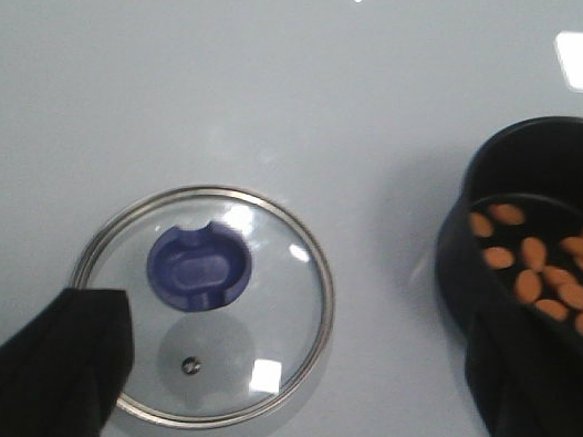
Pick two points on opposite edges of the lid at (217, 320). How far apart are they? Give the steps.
True span ≈ 17.2 cm
Edge pixels: (167, 193), (255, 416)
Apparent span = √((255 - 167)² + (416 - 193)²) = 240 px
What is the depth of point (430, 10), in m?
0.541
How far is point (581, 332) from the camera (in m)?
0.368
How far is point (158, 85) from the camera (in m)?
0.458
